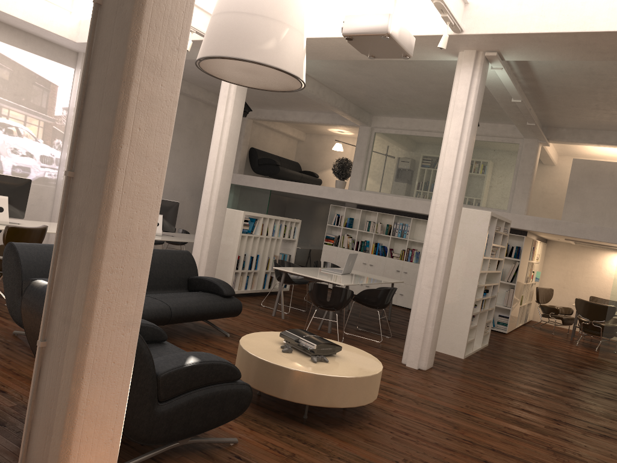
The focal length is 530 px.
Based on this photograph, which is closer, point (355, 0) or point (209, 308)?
point (209, 308)

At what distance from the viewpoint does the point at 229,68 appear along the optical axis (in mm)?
6459

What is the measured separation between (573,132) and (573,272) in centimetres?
528

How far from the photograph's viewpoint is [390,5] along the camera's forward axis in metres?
8.20

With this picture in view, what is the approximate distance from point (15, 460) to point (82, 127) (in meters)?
2.49

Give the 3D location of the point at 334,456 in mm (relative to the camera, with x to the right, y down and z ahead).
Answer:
(233, 1999, 4747)

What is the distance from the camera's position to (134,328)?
3.10m

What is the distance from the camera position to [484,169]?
14453mm

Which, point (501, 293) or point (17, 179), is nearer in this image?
point (17, 179)

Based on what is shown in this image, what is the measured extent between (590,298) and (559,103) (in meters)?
6.99

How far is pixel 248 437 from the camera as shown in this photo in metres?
4.83

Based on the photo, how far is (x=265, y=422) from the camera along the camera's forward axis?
522cm

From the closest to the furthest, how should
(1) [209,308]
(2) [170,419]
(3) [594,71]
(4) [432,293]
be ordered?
(2) [170,419] < (1) [209,308] < (4) [432,293] < (3) [594,71]

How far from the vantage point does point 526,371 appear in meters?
9.54

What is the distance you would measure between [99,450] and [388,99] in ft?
39.3

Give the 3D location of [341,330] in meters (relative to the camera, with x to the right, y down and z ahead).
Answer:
(0.64, 1.90, 10.30)

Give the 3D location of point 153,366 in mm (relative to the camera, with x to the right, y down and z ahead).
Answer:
(-1106, 968, 3825)

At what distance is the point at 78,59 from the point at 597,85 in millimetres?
11515

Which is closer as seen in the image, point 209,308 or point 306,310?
point 209,308

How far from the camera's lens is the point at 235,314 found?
830cm

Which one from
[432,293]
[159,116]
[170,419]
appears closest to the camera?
[159,116]

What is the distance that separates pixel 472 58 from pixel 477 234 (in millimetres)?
3140

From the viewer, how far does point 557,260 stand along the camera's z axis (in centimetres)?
1685
